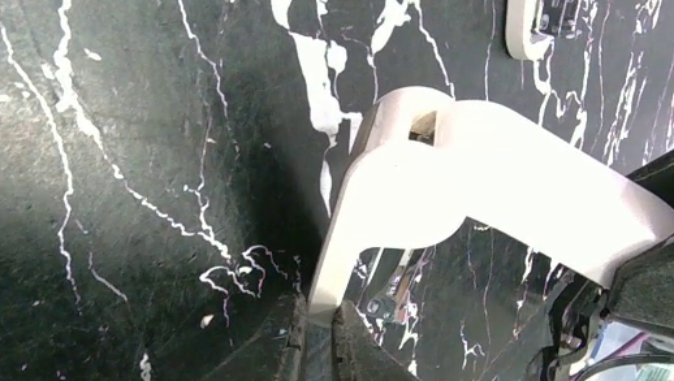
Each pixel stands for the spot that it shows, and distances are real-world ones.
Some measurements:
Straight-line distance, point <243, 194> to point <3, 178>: 5.3 cm.
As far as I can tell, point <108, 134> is 10.5 cm from the camera.
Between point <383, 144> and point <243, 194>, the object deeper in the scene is point <243, 194>.
